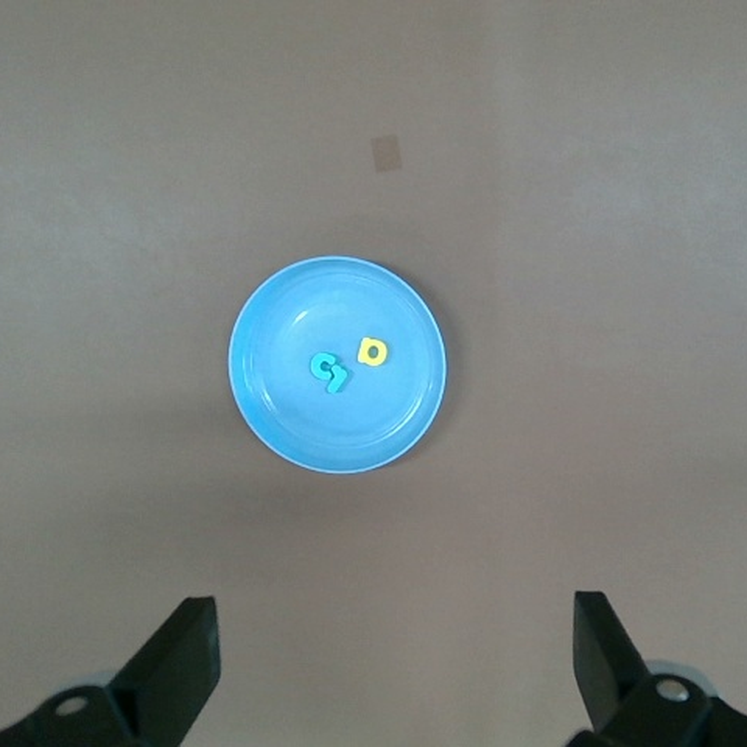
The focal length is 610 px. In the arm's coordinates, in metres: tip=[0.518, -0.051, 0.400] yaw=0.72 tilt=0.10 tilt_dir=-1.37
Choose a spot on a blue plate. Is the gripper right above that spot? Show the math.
Blue plate: at (336, 400)
Going straight down, the gripper lands at: (446, 376)
Error right in the image ≈ -0.104 m
Error up in the image ≈ -0.026 m
Image right, in the arm's axes = (cos(yaw), sin(yaw)) = (cos(0.72), sin(0.72)) = (0.752, 0.659)
Image up, in the arm's axes = (-sin(yaw), cos(yaw)) = (-0.659, 0.752)
Move = error right * image right + error up * image up = -0.104 * (0.752, 0.659) + (-0.026) * (-0.659, 0.752) = (-0.061, -0.088) m
Goal = tip + move = (0.518, -0.051) + (-0.061, -0.088) = (0.457, -0.139) m
Length of the move = sqrt((-0.061)^2 + (-0.088)^2) = 0.107 m
Lined up (within 0.02 m)? 0.107 >= 0.02, so no
